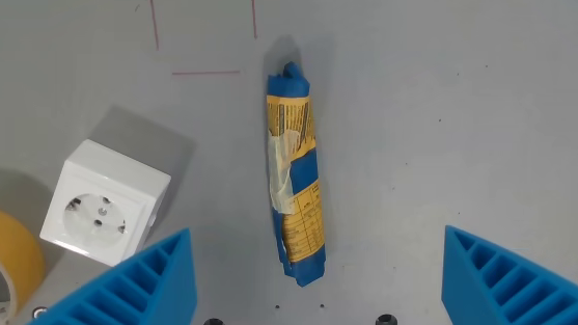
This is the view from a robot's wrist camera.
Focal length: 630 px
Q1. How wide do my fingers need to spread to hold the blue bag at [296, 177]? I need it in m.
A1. 0.036 m

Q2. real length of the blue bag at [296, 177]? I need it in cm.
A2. 15.5 cm

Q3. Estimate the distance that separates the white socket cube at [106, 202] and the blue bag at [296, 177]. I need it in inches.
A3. 5.1 in

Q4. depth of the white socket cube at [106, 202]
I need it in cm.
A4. 43.0 cm

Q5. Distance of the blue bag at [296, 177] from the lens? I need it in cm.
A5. 42.9 cm

